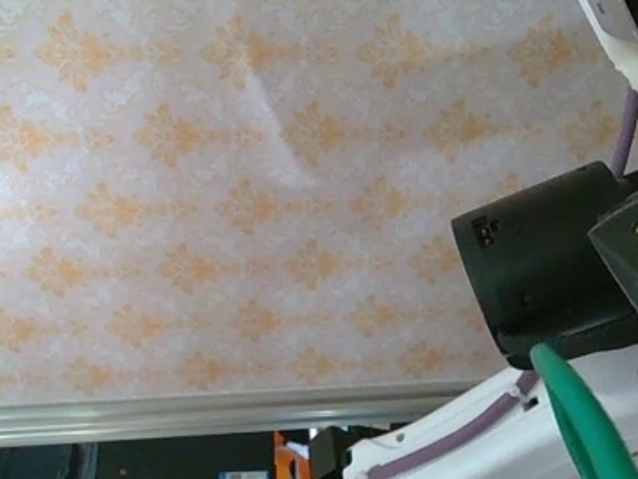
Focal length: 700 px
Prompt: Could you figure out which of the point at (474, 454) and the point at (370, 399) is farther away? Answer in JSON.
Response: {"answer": "point at (370, 399)"}

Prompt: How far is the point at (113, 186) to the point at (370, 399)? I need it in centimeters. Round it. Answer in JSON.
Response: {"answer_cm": 37}

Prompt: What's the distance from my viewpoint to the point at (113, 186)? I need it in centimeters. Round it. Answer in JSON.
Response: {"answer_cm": 62}

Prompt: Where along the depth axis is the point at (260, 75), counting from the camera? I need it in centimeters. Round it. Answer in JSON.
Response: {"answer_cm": 57}

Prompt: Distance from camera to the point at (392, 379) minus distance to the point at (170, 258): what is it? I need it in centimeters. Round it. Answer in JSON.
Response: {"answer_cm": 13}

